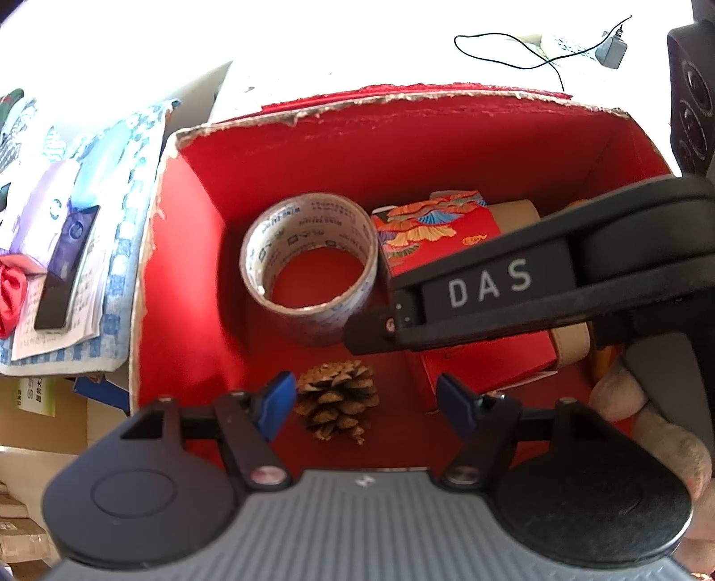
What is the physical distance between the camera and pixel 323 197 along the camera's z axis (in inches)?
7.81

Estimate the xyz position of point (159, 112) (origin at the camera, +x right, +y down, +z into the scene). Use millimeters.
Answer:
(-313, -275, 368)

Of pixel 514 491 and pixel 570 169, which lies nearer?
pixel 514 491

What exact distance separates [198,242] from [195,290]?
2.9cm

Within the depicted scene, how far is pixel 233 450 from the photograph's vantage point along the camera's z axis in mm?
67

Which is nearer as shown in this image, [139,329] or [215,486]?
[215,486]

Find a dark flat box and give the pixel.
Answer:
[67, 264]

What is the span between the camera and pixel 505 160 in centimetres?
19.5

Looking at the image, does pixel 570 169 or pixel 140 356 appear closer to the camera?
pixel 140 356

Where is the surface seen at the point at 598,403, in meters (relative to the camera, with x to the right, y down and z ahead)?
(0.074, 0.035, 0.085)

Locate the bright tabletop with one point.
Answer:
(357,40)

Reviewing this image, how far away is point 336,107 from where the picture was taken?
143 mm

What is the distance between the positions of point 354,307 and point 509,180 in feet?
0.47

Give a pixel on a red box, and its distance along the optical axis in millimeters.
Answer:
[312, 148], 165 millimeters

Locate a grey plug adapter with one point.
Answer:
(612,48)

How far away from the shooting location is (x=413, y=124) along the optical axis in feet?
0.53

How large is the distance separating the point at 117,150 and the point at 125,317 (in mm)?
252

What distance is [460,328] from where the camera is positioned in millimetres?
68

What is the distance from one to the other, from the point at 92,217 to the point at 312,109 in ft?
1.14

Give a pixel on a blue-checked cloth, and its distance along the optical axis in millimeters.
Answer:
(127, 223), 295 millimeters

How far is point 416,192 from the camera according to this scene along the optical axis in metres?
0.22

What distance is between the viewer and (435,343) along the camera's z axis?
0.08 metres

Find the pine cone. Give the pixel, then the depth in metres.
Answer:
[335,400], 0.159 metres
